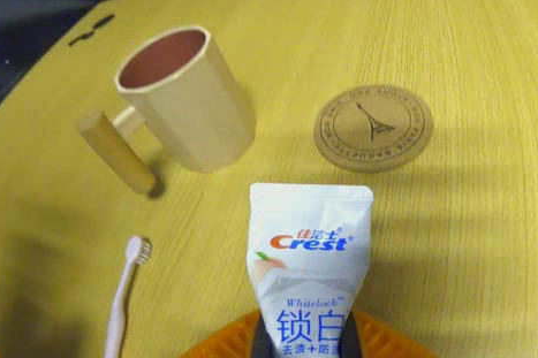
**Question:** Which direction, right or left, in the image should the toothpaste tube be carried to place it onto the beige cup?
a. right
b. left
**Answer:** b.

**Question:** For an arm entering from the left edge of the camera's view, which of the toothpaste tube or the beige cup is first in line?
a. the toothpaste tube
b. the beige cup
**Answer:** b.

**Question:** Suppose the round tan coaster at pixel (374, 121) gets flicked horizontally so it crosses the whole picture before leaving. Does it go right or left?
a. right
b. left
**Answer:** b.

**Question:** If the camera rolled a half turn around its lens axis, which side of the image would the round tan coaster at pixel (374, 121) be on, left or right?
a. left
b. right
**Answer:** a.

